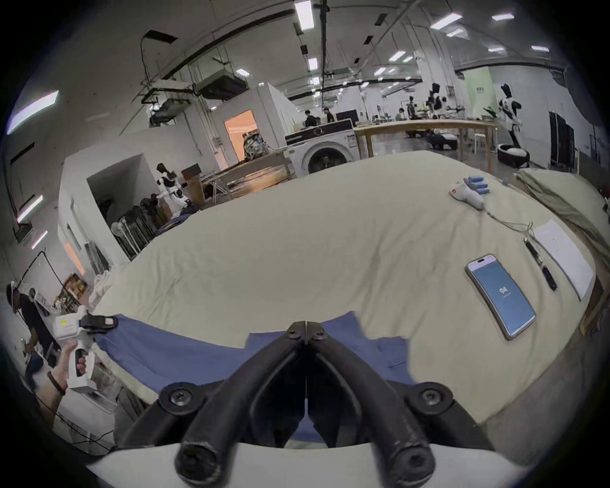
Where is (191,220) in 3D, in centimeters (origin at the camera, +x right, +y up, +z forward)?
(-77.0, 15.7, 106.0)

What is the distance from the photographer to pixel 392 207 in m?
0.453

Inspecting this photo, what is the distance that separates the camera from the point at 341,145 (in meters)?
1.350

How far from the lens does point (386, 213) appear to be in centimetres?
44.0

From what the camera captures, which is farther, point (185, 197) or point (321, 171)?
point (185, 197)

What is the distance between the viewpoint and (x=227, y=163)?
585.4cm

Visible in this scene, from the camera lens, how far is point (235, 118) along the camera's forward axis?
5312 mm

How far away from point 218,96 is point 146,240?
488.2cm

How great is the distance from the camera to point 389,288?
0.875 ft

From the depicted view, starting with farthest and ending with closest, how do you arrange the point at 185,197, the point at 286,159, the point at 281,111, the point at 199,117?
the point at 281,111 → the point at 199,117 → the point at 185,197 → the point at 286,159

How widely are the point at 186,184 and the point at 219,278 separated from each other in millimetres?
5856

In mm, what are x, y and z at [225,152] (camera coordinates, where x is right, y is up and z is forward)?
(-2969, 3423, 5765)

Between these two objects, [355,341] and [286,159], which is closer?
[355,341]

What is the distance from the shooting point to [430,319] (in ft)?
0.645

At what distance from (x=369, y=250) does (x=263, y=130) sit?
259.19 inches

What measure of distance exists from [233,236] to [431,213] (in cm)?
62.6

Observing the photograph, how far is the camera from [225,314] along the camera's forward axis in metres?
0.327

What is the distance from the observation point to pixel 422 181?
531 mm

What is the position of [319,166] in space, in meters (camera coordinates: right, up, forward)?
(0.124, 0.687, 1.499)

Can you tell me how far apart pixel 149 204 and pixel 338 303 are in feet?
17.815

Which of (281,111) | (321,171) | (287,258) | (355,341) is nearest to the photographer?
(355,341)

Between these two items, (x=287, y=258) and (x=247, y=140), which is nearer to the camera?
(x=287, y=258)

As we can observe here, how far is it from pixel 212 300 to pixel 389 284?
14.65 inches
